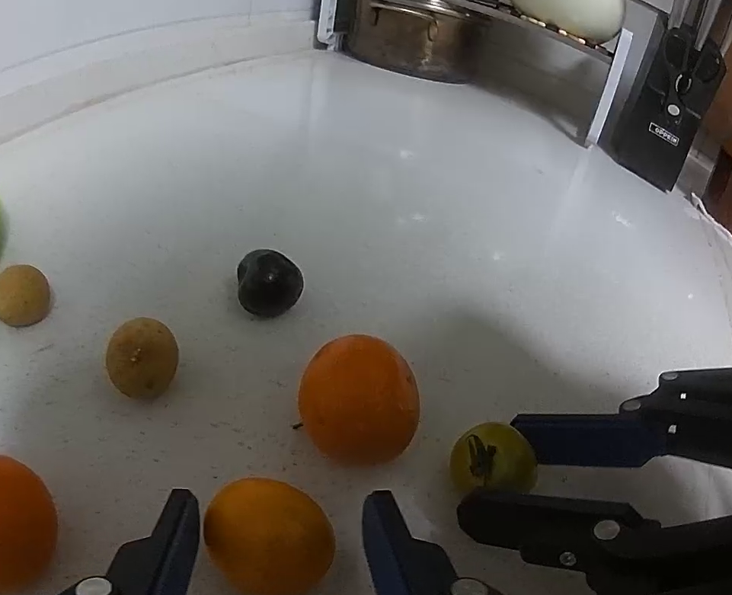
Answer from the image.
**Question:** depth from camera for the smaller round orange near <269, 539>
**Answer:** 0.098 metres.

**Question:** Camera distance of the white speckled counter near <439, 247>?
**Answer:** 0.256 metres.

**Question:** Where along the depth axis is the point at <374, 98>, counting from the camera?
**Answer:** 0.459 metres.

